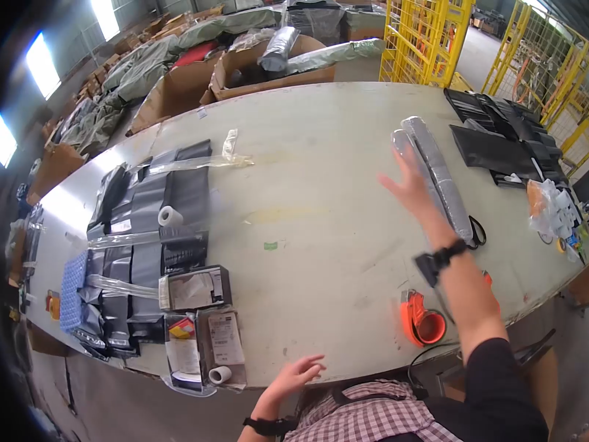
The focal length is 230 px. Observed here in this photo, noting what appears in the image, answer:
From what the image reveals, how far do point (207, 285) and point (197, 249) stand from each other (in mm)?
120

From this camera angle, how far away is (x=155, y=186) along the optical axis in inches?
29.54

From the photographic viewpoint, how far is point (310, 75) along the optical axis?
1035mm

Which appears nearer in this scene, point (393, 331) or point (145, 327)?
point (393, 331)

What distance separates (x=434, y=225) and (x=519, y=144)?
1087 millimetres

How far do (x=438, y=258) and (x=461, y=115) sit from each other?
3.091 ft

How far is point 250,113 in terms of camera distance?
916 mm

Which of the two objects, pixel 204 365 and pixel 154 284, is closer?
pixel 204 365

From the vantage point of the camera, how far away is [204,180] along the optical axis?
778mm

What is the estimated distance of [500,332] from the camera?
0.202 meters

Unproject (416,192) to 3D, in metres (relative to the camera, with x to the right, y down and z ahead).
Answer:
(0.220, -0.054, 0.366)

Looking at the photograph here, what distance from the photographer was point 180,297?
0.578m

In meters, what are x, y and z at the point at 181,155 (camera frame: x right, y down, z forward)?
(-0.483, -0.276, 0.845)

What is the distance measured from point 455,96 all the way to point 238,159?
115.1 cm

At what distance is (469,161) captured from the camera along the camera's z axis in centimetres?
67.7

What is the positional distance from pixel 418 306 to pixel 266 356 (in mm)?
406

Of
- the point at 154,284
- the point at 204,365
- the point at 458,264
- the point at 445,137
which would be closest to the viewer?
the point at 458,264

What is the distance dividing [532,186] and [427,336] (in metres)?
0.860

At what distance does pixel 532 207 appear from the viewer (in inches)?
21.55

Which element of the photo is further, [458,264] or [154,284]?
[154,284]

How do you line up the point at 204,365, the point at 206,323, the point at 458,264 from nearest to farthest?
1. the point at 458,264
2. the point at 204,365
3. the point at 206,323

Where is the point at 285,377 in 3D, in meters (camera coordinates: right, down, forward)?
(-0.029, 0.313, 0.378)

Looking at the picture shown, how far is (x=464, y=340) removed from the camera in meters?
0.250
